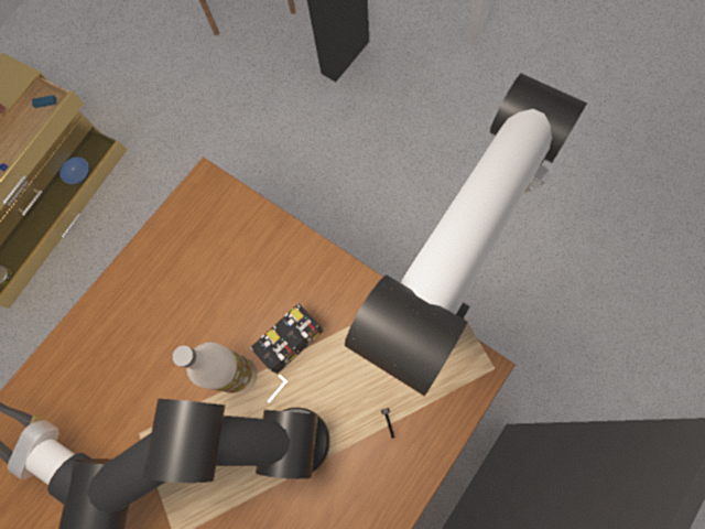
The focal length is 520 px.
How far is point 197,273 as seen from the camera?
1.126m

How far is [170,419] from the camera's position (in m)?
0.705

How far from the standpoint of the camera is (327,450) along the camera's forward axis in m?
0.969

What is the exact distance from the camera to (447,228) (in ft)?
1.909

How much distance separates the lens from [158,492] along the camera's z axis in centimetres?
99.6

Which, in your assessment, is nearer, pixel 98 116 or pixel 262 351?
pixel 262 351

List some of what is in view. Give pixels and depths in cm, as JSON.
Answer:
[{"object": "box", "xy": [286, 338], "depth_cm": 99.6}, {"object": "bottle", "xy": [217, 367], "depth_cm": 84.5}]

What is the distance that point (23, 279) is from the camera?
2101 mm

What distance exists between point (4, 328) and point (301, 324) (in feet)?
5.597

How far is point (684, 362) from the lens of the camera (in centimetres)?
187.0

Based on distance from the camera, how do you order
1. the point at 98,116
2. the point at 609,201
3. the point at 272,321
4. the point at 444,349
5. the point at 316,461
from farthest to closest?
1. the point at 98,116
2. the point at 609,201
3. the point at 272,321
4. the point at 316,461
5. the point at 444,349

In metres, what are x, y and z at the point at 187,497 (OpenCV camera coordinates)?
(-0.316, 0.446, 0.988)

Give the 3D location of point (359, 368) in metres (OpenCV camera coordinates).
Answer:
(0.014, 0.210, 1.039)

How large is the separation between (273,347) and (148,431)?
1.024 ft

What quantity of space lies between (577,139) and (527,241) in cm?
51.8

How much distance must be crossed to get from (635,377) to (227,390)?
1564 mm

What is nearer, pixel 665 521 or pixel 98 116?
pixel 665 521

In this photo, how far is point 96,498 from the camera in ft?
2.559
